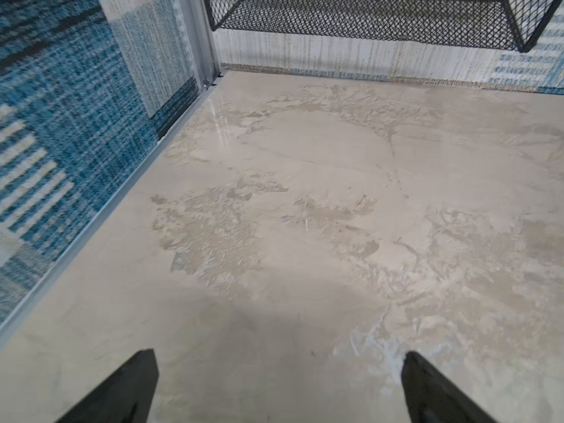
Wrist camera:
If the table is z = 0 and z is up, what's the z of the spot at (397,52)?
0.023 m
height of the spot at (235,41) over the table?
0.029 m
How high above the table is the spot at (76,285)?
0.000 m
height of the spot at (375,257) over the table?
0.000 m
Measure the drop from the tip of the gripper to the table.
0.072 m
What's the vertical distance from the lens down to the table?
0.177 m
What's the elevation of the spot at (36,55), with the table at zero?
0.099 m
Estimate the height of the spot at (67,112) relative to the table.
0.052 m
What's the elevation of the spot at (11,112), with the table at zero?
0.076 m
